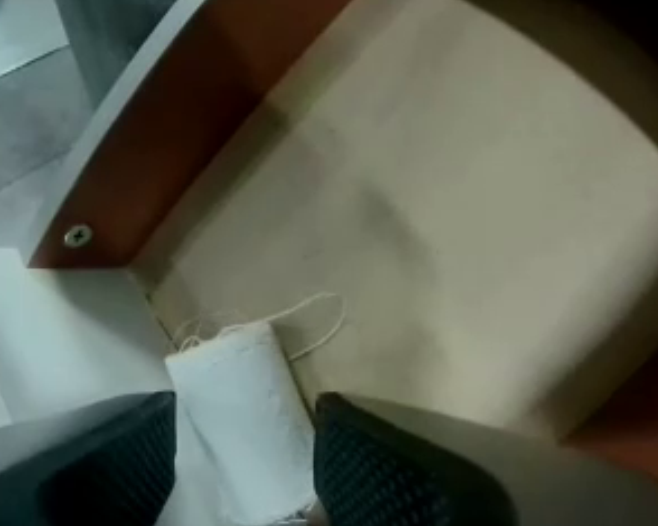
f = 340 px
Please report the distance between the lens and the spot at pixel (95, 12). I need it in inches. about 21.1 inches
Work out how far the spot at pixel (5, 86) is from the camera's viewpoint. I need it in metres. about 0.553 metres
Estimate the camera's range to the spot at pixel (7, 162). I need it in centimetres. about 65.1 centimetres
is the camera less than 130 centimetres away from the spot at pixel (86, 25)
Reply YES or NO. YES
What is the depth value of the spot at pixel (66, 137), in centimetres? about 72.4 centimetres
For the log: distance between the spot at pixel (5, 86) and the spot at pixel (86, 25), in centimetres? about 29.4 centimetres
